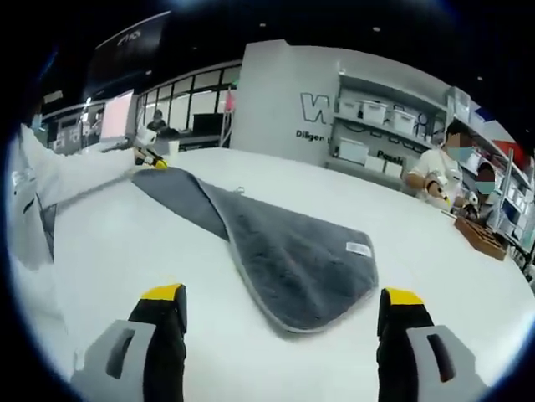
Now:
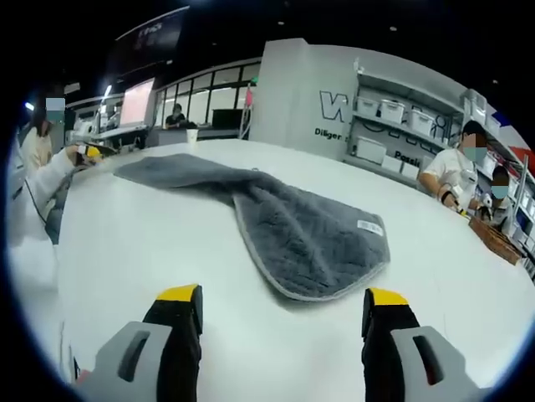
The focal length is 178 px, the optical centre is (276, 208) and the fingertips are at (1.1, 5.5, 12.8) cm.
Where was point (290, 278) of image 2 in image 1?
[285, 312]
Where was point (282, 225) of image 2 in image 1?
[276, 260]
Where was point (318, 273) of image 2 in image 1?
[311, 306]
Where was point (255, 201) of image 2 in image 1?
[247, 230]
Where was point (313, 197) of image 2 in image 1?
[303, 219]
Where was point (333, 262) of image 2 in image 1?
[324, 294]
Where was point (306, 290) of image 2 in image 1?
[300, 323]
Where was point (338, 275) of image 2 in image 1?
[329, 307]
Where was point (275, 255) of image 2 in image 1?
[271, 290]
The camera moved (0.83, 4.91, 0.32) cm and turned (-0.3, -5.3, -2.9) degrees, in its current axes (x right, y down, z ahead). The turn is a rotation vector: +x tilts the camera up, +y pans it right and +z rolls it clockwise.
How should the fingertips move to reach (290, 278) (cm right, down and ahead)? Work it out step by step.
In image 1: (285, 312)
Lens distortion: too large to triangulate
Depth by eye ≈ 16.5 cm
Right of the camera ≈ 1.3 cm
Down from the camera ≈ 6.9 cm
Offset = (right, down, depth) − fingertips = (1.3, 6.9, 16.5) − (1.1, 5.5, 12.8) = (0.2, 1.4, 3.7) cm
Would closing now pinch that exact spot? no
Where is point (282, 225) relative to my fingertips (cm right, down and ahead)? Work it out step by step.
In image 1: (276, 260)
Lens distortion: small
Corrected for the turn = (276, 260) rotated by (0.3, 5.3, 2.9) degrees = (290, 260)
Shift in y = 260 − 225 = 35 px
Pixels from centre = 260 − 208 = 52 px
Depth = (focal length × move down − pixels from centre × move ahead) ÷ shift = (178 × 4.91 − 52 × 0.32) ÷ 35 = (873.98 − 16.64) ÷ 35 = 857.34 ÷ 35 = 24.5 cm
Right of the camera = (x − centre x) × depth ÷ focal length = (282 − 276) × 24.5 ÷ 178 = 0.8 cm
Down from the camera = (y − centre y) × depth ÷ focal length = (225 − 208) × 24.5 ÷ 178 = 2.3 cm
Offset = (right, down, depth) − fingertips = (0.8, 2.3, 24.5) − (1.1, 5.5, 12.8) = (-0.3, -3.2, 11.7) cm
Would closing now pinch that exact spot? no
